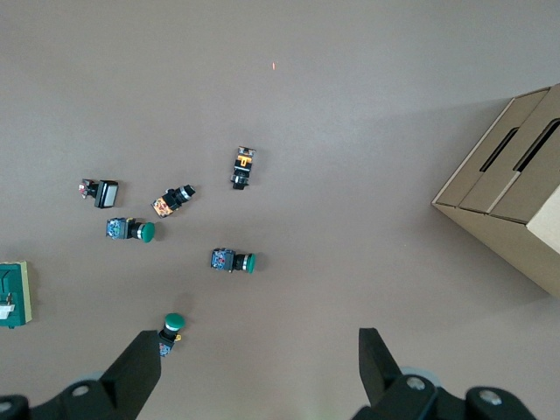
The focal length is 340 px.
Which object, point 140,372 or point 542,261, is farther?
point 542,261

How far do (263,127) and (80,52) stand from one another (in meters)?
0.354

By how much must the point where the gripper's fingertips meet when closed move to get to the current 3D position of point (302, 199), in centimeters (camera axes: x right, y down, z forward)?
(4.8, -8.1, 47.1)

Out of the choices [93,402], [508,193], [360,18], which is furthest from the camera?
[360,18]

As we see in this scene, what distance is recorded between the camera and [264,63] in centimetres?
60.3

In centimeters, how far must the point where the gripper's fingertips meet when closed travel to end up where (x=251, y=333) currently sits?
54.0

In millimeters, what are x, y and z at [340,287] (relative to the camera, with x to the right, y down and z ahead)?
(114, 148, 657)

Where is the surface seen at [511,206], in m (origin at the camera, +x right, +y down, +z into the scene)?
(0.297, -0.007, 0.434)

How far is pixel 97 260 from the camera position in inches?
25.53

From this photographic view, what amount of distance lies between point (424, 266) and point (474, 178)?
0.631ft

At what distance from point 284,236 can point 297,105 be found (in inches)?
9.56

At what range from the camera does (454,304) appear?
26.09 inches

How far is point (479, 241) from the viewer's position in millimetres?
646

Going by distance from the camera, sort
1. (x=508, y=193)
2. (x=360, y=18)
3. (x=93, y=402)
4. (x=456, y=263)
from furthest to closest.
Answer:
(x=456, y=263)
(x=360, y=18)
(x=508, y=193)
(x=93, y=402)

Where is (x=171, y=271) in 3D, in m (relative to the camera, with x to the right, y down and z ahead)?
(-0.214, 0.116, 0.652)

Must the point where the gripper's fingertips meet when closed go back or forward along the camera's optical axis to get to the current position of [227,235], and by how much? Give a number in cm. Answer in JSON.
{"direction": "forward", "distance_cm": 47.9}

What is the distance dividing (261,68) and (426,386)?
0.595 m

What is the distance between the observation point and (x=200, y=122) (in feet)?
2.019

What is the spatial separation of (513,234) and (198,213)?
50.6cm

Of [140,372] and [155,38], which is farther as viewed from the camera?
[155,38]

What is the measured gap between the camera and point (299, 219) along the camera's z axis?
0.640 metres

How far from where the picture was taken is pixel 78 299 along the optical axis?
659 mm

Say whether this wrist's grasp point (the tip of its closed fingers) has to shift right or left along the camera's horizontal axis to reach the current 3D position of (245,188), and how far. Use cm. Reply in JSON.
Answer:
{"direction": "left", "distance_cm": 5.7}

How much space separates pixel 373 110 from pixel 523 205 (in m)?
0.297

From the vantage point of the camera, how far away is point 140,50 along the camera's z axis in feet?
1.967

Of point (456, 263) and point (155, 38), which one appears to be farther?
point (456, 263)

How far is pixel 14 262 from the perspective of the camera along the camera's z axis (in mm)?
646
